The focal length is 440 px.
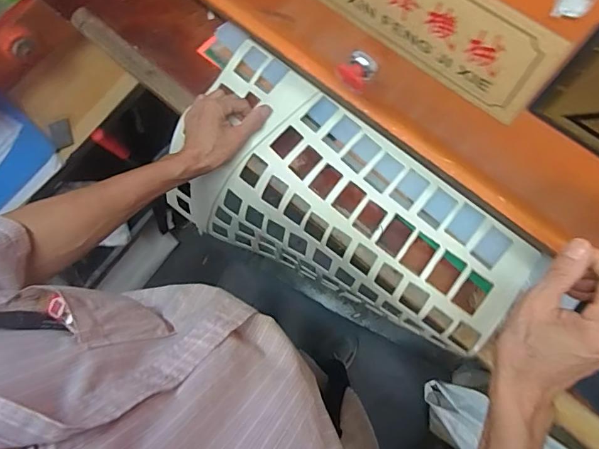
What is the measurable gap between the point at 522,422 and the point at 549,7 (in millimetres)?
302

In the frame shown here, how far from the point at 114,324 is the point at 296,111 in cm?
36.8

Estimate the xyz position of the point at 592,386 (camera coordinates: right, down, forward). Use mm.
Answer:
(397, 218, 600)

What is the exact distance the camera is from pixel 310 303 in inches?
60.57

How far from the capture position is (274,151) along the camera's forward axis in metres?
0.604

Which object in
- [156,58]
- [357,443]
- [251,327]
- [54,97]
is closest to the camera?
[251,327]

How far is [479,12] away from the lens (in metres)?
0.277

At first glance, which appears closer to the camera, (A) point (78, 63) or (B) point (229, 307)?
(B) point (229, 307)

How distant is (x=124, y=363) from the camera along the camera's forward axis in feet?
1.084

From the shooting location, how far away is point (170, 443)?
0.895 ft

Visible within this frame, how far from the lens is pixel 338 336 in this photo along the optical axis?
4.868 feet

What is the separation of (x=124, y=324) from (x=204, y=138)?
29.6 centimetres

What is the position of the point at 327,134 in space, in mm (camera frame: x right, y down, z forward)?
(38, -124, 593)

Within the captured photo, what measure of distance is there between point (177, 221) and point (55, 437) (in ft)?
4.398

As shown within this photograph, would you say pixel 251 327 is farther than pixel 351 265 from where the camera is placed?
No

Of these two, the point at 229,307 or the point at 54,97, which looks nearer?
the point at 229,307

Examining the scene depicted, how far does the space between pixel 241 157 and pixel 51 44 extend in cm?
63.2

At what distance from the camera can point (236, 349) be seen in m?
0.379

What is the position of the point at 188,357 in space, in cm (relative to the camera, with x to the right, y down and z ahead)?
(-8.4, 10.0, 35.1)

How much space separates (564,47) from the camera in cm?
25.2

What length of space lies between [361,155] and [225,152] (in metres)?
0.181

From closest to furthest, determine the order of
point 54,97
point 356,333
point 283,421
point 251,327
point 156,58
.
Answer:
point 283,421 < point 251,327 < point 156,58 < point 54,97 < point 356,333

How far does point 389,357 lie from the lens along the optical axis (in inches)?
58.12
